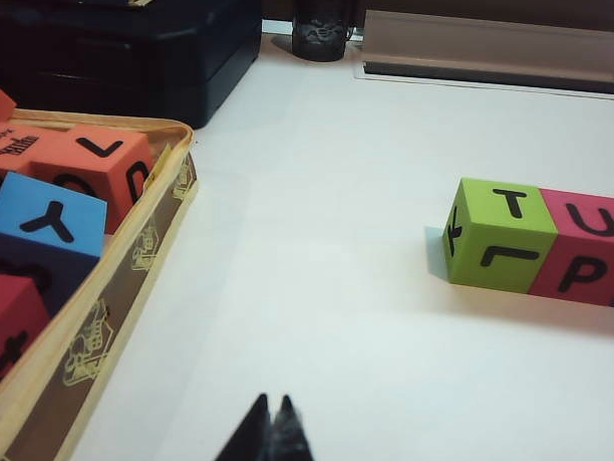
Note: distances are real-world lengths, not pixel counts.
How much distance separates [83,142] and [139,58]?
11.3 centimetres

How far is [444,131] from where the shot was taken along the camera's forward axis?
0.475m

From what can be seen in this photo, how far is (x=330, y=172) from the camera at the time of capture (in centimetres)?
39.7

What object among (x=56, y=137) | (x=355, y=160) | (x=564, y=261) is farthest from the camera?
(x=355, y=160)

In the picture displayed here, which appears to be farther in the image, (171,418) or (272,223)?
(272,223)

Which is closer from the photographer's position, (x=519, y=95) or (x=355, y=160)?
(x=355, y=160)

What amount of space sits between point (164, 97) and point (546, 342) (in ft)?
1.148

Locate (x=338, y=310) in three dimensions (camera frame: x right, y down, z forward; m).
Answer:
(0.019, 0.048, 0.274)

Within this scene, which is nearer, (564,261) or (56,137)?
(564,261)

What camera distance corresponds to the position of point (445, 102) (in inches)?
21.02

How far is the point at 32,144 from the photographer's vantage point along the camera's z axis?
299mm

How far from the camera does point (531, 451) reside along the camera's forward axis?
0.697 ft

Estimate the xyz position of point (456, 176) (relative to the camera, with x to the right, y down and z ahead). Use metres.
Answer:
(0.134, -0.048, 0.403)

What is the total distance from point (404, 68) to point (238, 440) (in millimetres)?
611

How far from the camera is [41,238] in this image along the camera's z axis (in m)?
0.222

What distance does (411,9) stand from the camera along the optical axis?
64.1 centimetres

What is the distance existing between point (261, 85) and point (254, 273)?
31.5 centimetres

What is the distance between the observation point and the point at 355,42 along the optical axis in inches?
27.15

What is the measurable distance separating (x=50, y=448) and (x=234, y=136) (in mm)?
308

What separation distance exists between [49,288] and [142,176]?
0.108 m

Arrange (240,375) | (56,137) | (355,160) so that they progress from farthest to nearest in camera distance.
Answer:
(355,160) > (56,137) > (240,375)

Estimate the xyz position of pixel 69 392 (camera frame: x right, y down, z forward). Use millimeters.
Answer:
(-105, 72, 205)

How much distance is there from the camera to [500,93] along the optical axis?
566 mm
